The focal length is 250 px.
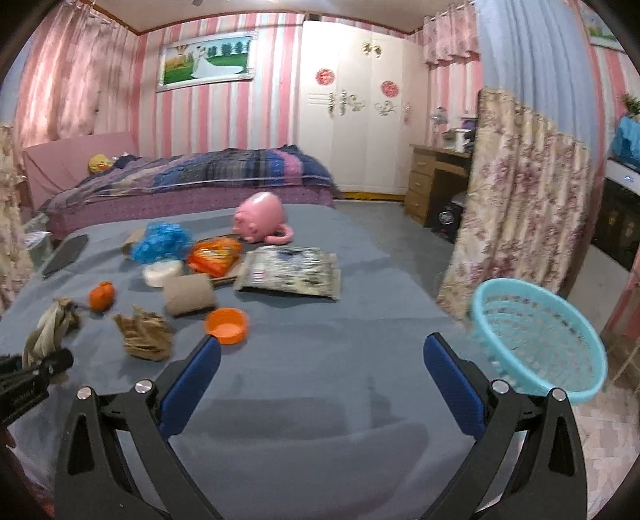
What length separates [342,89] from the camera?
2143 mm

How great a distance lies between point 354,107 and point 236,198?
1894mm

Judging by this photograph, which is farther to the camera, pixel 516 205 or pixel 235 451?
pixel 516 205

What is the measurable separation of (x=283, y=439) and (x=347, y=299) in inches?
6.78

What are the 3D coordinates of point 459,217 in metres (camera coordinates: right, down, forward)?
(1.092, -0.361, 1.708)

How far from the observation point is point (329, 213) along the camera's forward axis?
0.536 meters

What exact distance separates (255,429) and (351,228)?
0.388 metres

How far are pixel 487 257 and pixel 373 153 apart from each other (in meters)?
2.152

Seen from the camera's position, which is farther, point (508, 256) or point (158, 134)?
point (158, 134)

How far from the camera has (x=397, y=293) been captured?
0.967 ft

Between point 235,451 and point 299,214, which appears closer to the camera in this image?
point 235,451

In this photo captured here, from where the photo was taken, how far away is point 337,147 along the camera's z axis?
2.449m

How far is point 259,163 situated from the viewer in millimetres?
1212

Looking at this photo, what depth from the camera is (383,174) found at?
2685mm

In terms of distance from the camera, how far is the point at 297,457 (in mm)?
124

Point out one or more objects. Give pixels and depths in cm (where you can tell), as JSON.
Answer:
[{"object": "light blue mesh basket", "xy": [536, 340]}, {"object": "orange wrapper", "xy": [214, 256], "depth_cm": 30.8}, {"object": "bed", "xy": [192, 176], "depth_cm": 112.2}, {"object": "dark phone", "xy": [66, 254]}, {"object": "printed foil packet", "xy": [292, 272], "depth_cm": 28.8}, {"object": "blue crinkled bag", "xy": [164, 242], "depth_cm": 28.2}]

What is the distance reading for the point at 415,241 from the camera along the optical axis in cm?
177.2

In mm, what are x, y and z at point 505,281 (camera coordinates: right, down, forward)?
(293, 30, 312)
